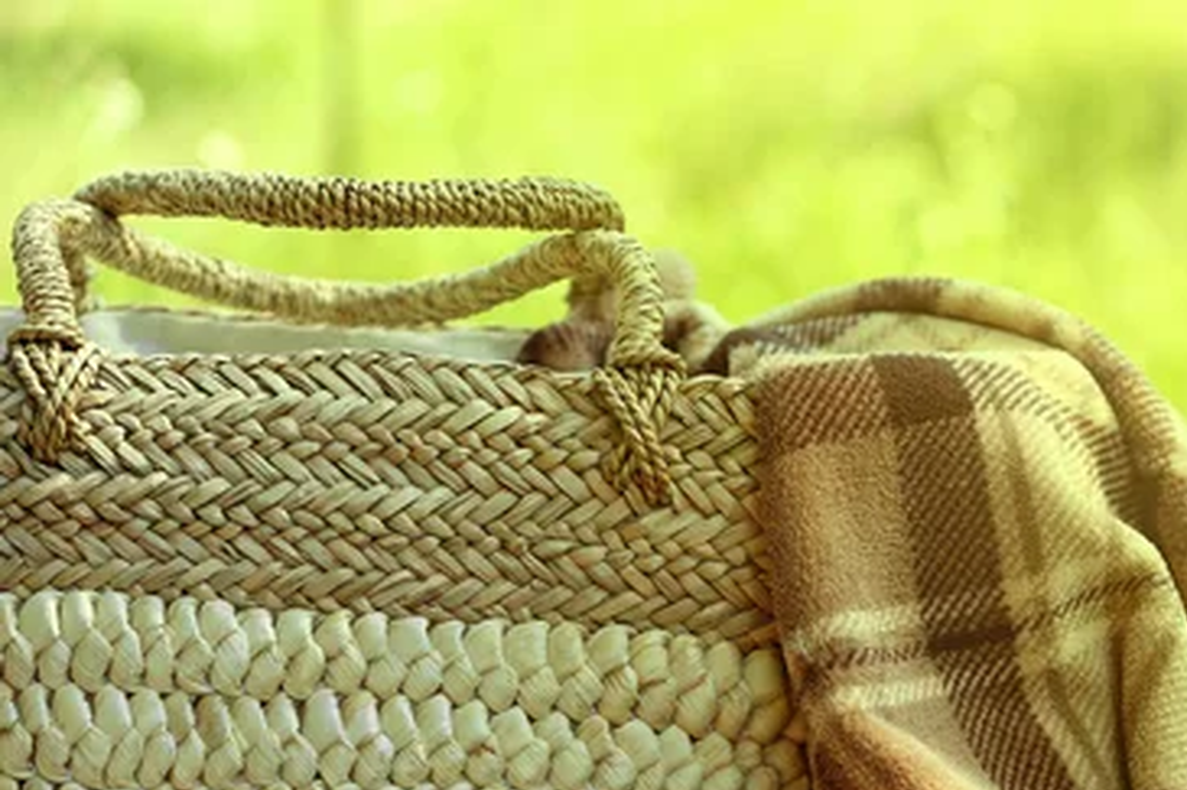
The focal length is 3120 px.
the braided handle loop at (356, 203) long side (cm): 19.0
